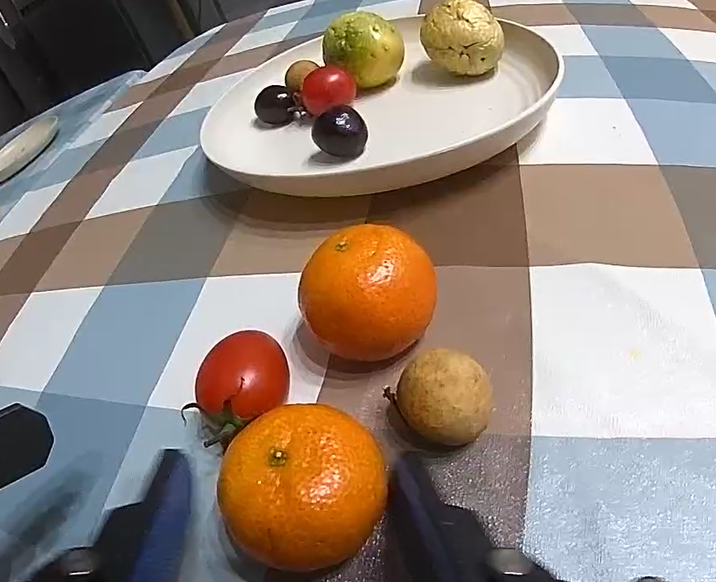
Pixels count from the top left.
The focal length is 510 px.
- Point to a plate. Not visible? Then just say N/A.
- column 431, row 159
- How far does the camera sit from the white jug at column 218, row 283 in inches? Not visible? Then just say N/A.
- N/A
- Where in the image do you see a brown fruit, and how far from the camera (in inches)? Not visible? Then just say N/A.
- column 443, row 393, 5.0 in
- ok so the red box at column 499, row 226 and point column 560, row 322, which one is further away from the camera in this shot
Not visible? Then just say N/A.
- N/A
